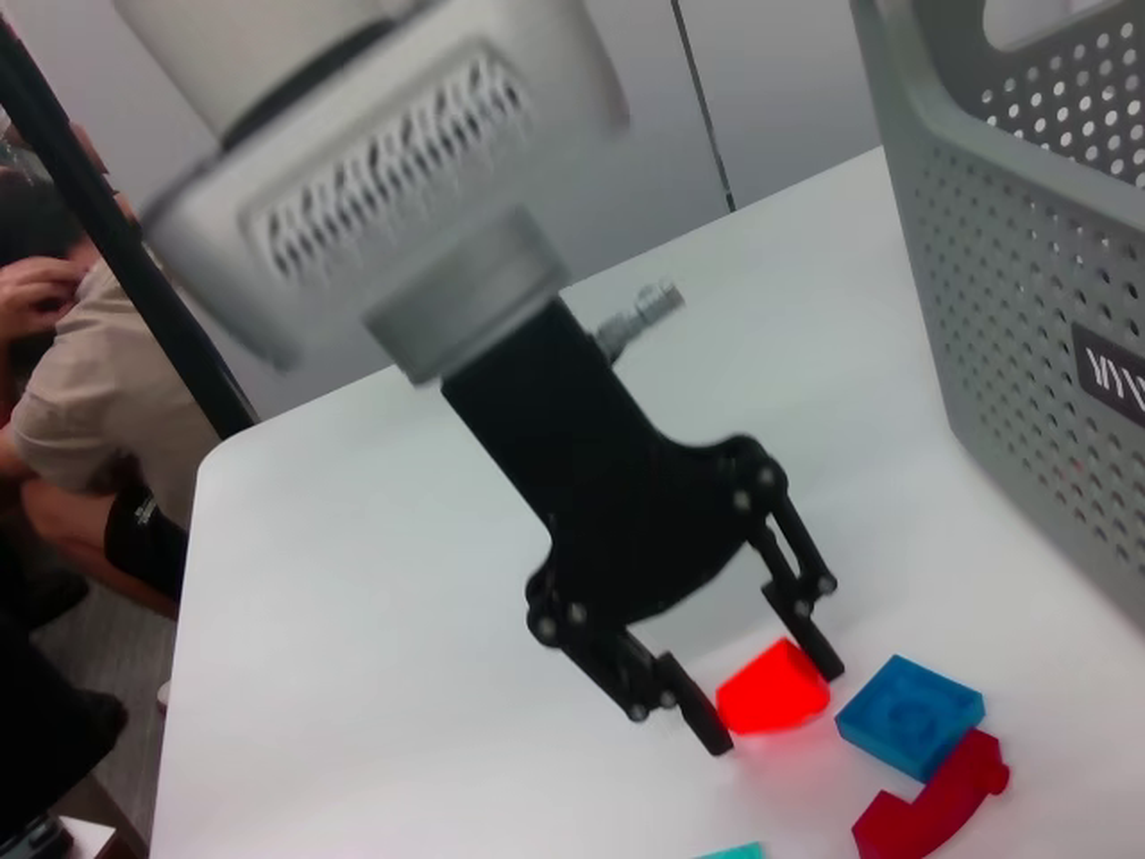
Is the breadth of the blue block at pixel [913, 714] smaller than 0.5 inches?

no

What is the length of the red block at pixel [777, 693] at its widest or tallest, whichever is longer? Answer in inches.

1.4

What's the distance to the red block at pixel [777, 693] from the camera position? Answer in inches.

13.8

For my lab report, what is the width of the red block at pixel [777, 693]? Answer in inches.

1.0

